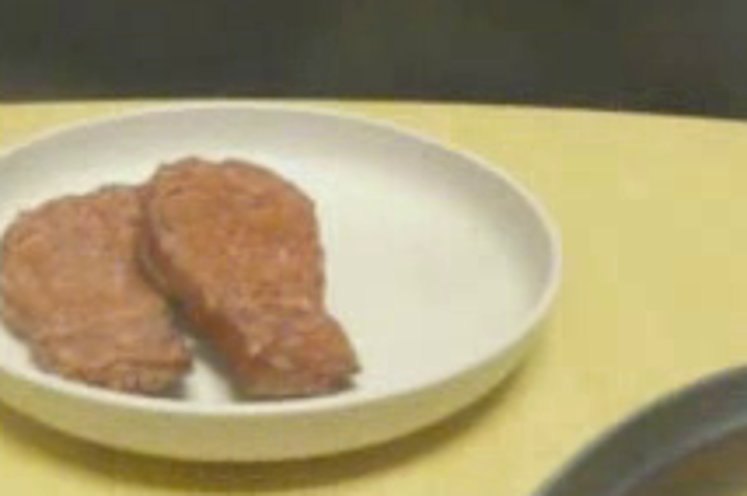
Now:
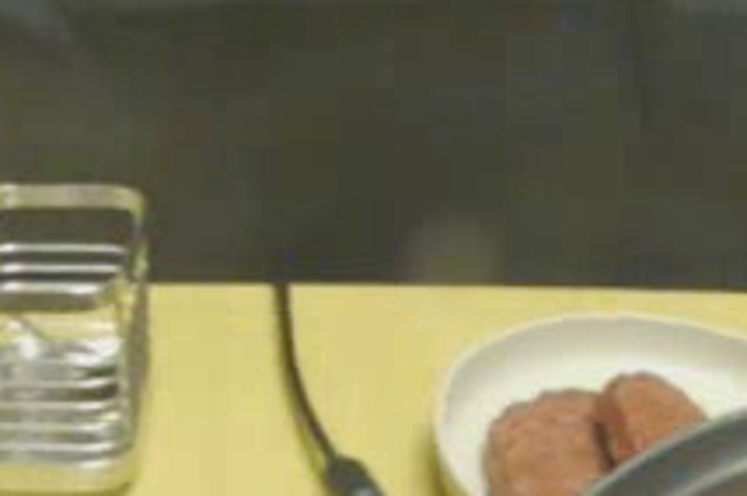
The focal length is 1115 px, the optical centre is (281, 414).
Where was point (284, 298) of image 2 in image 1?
out of view
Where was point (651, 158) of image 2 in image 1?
out of view
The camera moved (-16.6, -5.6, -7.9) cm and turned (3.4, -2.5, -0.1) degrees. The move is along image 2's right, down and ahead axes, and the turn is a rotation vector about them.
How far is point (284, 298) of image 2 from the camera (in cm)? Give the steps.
In image 1: out of view, so can't triangulate
Depth ≈ 59.2 cm
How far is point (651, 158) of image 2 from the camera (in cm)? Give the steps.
In image 1: out of view, so can't triangulate
Depth ≈ 60.1 cm
